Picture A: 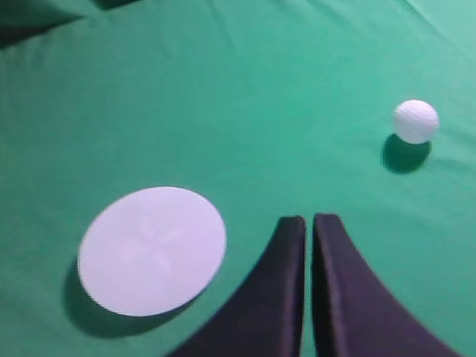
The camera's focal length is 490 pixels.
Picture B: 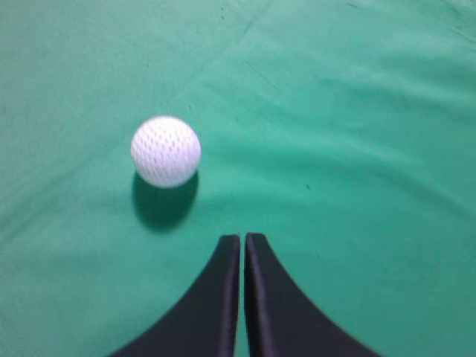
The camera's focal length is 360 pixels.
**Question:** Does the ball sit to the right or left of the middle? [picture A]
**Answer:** right

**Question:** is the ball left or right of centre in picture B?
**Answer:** left

